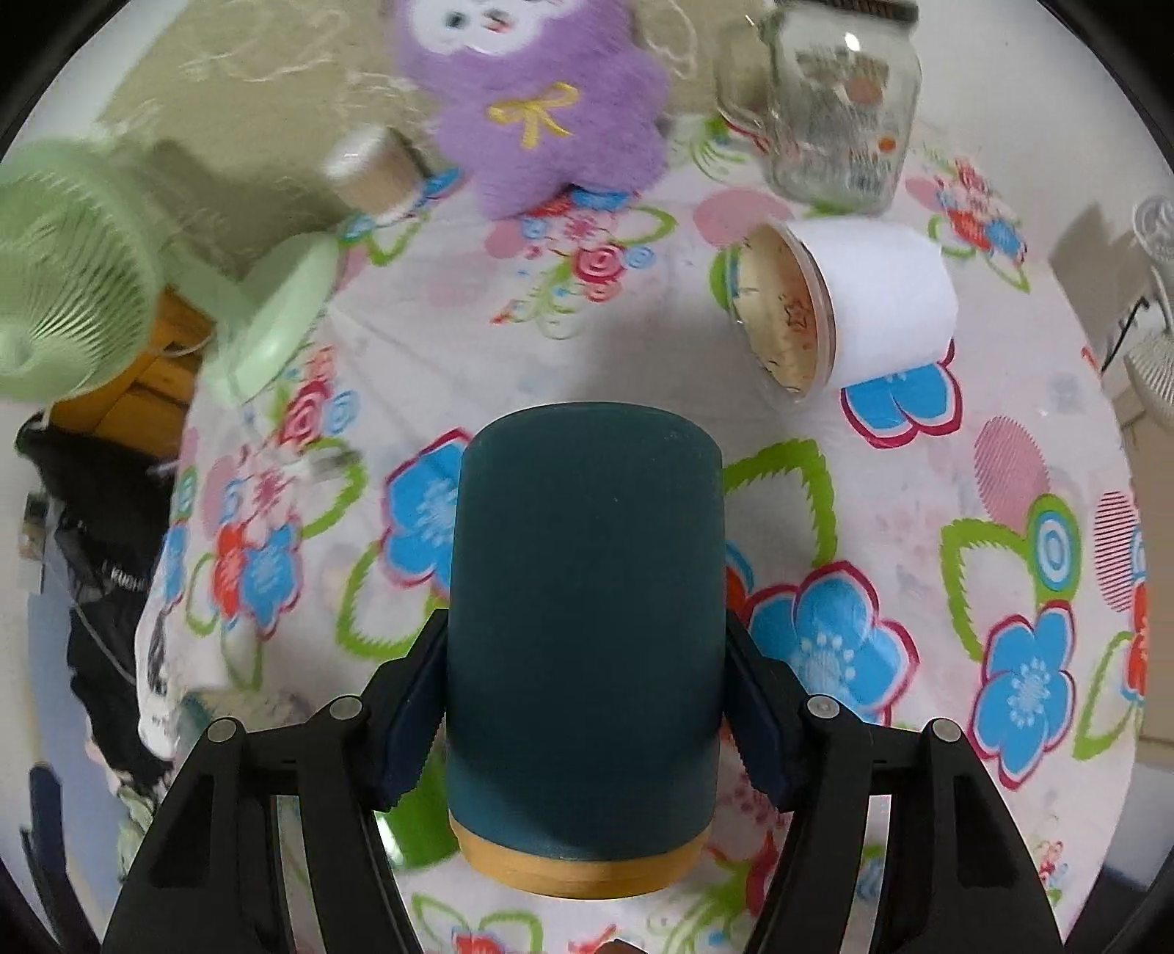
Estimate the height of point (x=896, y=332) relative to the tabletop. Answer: 1.9 inches
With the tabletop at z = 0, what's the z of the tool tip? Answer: 1.7 inches
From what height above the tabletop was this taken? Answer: 6.8 inches
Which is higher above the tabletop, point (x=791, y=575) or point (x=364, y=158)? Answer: Point (x=364, y=158)
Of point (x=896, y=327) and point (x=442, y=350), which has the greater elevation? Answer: Point (x=896, y=327)
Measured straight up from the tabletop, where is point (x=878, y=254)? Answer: 2.5 inches
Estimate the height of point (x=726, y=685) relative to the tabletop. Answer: 2.7 inches
